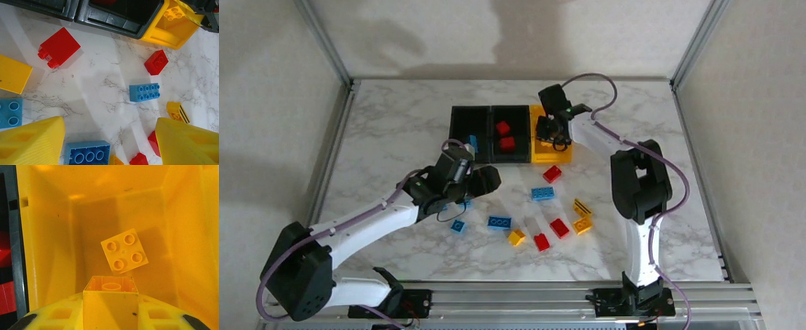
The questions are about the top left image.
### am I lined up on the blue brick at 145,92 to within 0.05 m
No.

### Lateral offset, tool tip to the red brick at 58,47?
Left by 0.063 m.

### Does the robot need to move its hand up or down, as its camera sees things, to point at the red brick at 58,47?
Up.

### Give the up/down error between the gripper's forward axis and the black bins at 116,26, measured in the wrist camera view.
Up by 0.046 m.

